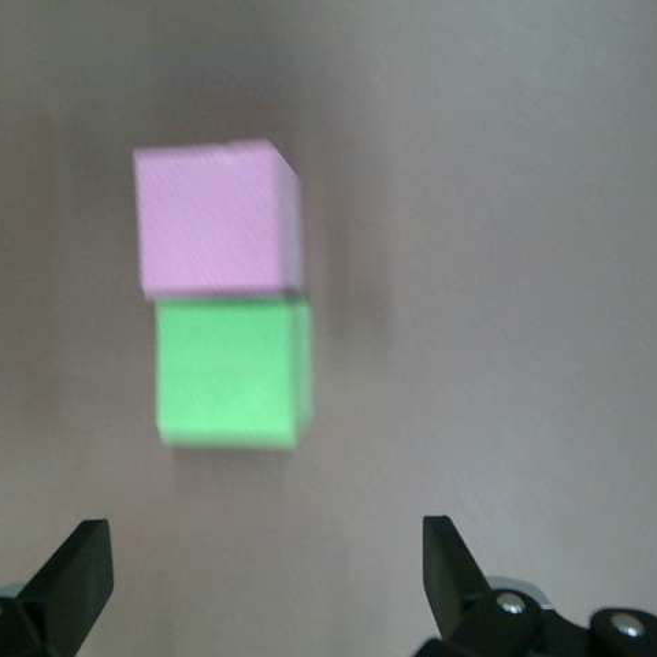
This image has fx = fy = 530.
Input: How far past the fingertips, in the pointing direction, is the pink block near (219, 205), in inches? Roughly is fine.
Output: 3
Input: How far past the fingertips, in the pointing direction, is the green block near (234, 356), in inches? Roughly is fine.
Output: 3
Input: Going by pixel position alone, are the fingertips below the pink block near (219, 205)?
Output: yes
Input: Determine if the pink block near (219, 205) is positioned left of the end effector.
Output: yes
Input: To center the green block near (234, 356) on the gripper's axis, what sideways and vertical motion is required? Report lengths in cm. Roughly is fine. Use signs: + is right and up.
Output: (-2, 4)
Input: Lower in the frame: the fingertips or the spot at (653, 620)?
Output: the spot at (653, 620)
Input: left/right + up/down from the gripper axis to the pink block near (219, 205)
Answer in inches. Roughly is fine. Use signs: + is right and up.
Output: (-1, 4)
